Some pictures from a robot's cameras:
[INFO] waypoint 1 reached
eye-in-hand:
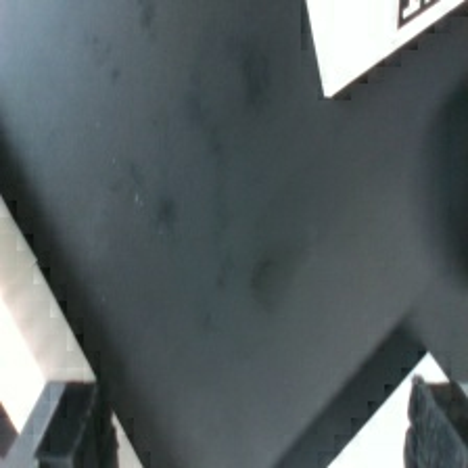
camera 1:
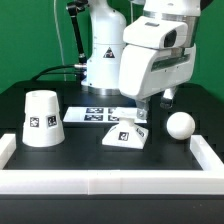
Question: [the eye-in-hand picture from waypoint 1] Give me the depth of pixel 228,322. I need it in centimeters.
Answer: 18.1 cm

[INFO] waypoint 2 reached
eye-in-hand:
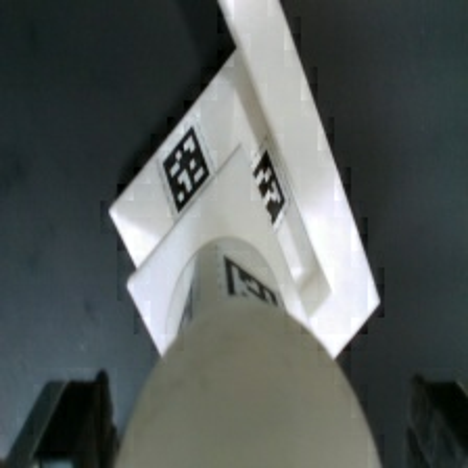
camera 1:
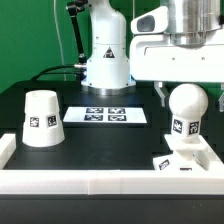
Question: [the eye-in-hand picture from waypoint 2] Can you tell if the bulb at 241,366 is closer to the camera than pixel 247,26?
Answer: yep

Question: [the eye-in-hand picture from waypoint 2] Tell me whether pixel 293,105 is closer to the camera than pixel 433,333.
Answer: yep

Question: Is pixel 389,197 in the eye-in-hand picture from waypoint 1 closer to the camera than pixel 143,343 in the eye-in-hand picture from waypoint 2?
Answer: yep

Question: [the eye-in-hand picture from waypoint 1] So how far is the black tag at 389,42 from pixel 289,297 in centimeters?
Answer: 8.6 cm

